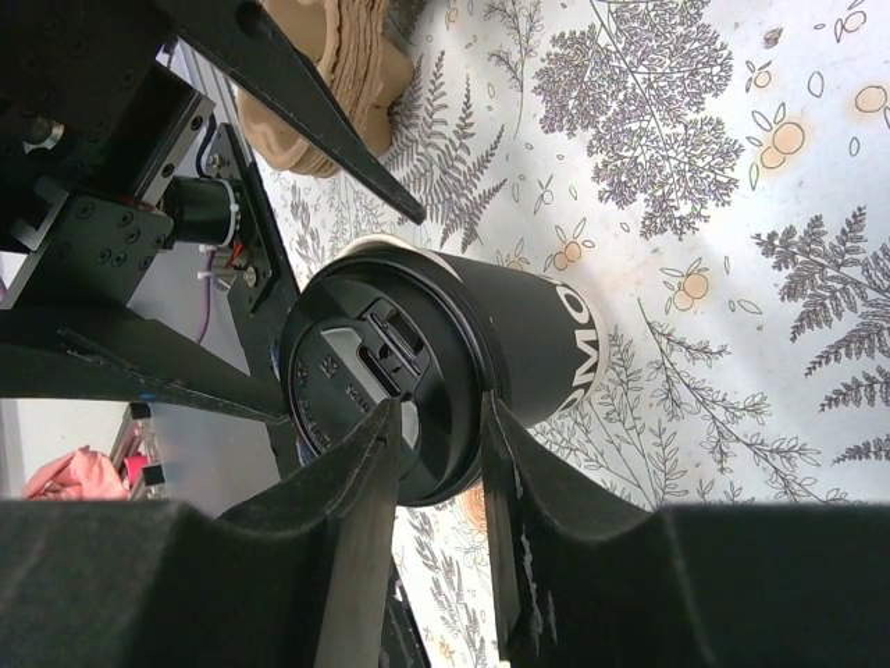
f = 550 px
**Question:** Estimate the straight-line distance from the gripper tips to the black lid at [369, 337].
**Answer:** 3.4cm

